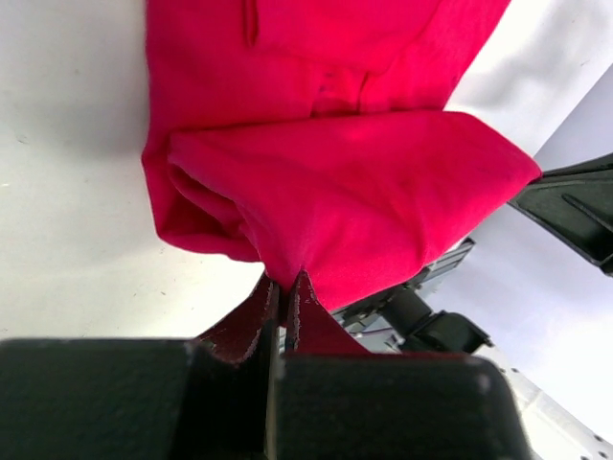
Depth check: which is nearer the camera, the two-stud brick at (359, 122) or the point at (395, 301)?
I can't spot any two-stud brick.

Locate the red cloth with one point.
(354, 192)

